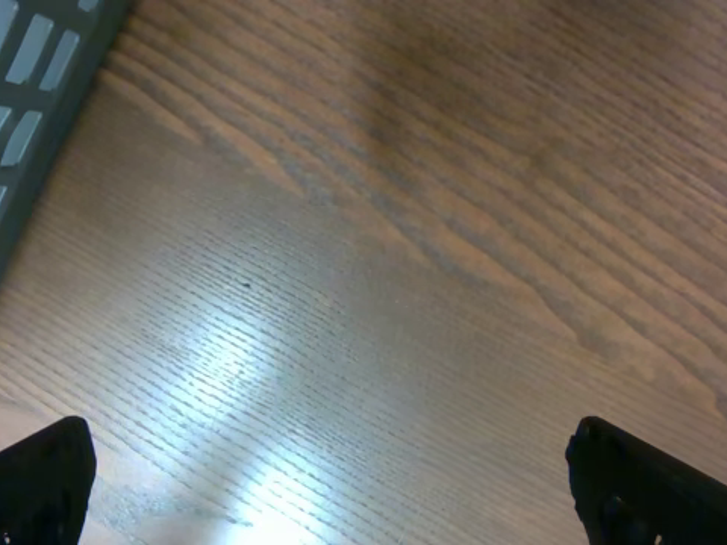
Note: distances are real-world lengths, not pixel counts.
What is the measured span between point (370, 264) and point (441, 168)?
0.06m

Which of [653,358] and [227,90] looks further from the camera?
[653,358]

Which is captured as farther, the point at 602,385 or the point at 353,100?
the point at 602,385

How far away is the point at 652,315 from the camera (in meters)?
0.26

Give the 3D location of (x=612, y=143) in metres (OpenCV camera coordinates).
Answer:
(0.122, -0.064, 0.250)

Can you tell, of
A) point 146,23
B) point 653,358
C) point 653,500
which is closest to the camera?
point 653,500

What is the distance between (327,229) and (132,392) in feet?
0.47

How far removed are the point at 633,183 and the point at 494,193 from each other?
0.07 m

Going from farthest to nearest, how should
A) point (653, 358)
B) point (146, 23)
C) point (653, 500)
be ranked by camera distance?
point (653, 358) > point (146, 23) > point (653, 500)

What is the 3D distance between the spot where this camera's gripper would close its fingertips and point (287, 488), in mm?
206

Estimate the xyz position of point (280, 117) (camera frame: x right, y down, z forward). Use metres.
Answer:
(-0.042, -0.078, 0.245)

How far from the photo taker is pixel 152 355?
0.26 meters

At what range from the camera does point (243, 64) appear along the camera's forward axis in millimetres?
241

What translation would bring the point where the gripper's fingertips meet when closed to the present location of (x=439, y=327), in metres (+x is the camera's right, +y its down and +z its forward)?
(0.048, -0.005, 0.168)

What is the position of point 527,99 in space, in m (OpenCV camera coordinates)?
(0.080, -0.085, 0.246)

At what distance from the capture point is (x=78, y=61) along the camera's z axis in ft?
0.68

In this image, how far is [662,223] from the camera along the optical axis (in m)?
0.26

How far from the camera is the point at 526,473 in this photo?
0.908ft

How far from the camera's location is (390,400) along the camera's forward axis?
0.884 feet

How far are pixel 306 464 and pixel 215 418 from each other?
57 mm

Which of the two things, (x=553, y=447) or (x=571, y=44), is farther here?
(x=553, y=447)

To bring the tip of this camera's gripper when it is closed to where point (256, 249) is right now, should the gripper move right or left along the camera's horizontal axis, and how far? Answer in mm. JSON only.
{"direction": "left", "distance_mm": 48}

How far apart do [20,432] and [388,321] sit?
0.22 meters

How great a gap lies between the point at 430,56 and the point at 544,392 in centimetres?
18.3

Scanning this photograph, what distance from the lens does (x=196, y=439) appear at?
272 millimetres

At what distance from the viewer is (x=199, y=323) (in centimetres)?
26.2

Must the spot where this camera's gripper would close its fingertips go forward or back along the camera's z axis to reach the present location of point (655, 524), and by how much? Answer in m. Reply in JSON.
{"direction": "back", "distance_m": 0.019}
